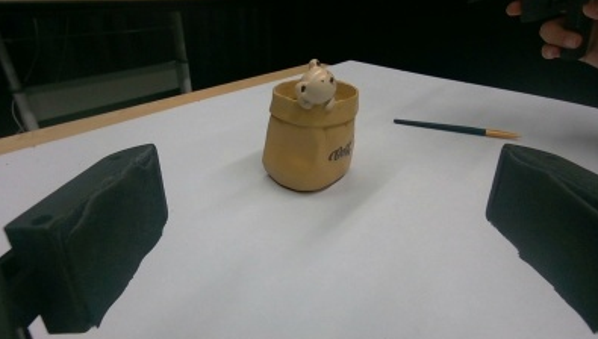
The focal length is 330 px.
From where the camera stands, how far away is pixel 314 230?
23.8 centimetres

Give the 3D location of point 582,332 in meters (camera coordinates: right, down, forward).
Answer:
(0.150, 0.086, 0.172)

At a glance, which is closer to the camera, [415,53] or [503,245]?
[503,245]

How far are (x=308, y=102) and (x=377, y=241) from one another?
110 mm

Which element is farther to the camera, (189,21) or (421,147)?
(189,21)

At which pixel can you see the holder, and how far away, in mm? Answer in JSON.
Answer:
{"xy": [308, 135], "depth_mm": 253}

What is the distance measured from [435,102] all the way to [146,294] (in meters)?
0.473

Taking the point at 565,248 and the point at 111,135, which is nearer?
the point at 565,248

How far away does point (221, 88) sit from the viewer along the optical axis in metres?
0.586

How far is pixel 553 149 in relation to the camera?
36.9cm

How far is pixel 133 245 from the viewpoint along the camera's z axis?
75mm

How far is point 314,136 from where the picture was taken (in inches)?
9.93

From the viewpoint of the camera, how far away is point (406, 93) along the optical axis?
54.6cm

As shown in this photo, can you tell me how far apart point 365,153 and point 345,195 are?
3.32 inches

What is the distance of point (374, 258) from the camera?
0.216 m

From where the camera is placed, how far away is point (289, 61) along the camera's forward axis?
4.546 feet

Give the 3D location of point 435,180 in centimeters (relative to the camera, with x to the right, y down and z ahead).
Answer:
(12.7, 1.1, 30.3)

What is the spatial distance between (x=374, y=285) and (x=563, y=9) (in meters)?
0.293

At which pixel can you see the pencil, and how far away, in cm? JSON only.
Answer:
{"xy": [456, 127], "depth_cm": 40.6}
